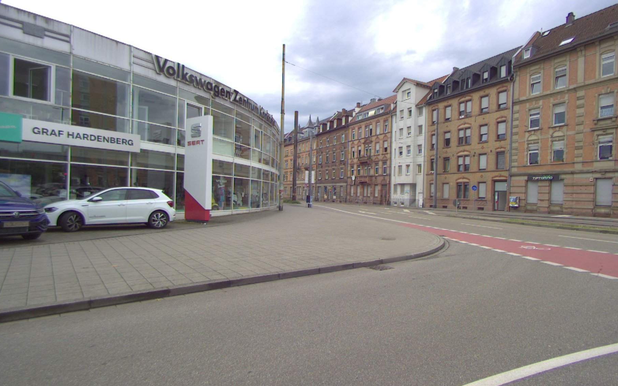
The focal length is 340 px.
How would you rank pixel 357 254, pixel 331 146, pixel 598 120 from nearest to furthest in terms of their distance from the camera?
1. pixel 357 254
2. pixel 598 120
3. pixel 331 146

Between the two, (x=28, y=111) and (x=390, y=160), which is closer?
(x=28, y=111)

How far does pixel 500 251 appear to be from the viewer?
965 cm

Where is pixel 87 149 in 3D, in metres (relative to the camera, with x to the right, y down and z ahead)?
(-9.41, -1.76, 14.32)

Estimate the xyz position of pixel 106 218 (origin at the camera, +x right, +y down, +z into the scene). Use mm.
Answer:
(-6649, 817, 11072)

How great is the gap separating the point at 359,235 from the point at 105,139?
1070cm

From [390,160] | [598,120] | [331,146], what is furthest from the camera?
[331,146]

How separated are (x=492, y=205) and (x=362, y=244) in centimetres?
3486

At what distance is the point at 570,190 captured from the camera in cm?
3142

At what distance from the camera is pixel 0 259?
6.22 meters

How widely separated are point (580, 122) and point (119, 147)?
122ft

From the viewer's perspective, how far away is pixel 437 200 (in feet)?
149

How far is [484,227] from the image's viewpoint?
16.1 metres

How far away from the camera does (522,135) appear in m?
35.6

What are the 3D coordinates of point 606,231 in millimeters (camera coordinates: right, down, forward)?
(13077, 1649, 14657)

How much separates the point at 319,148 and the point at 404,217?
54.8 metres

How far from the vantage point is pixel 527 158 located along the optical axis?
35094mm

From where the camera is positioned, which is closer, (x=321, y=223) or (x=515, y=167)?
(x=321, y=223)

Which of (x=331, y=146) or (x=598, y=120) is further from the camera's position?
(x=331, y=146)

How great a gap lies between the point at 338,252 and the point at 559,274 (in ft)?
15.1

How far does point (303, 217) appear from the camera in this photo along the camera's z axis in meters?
18.3

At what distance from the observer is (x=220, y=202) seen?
67.7 feet

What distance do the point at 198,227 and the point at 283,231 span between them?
3.04 m
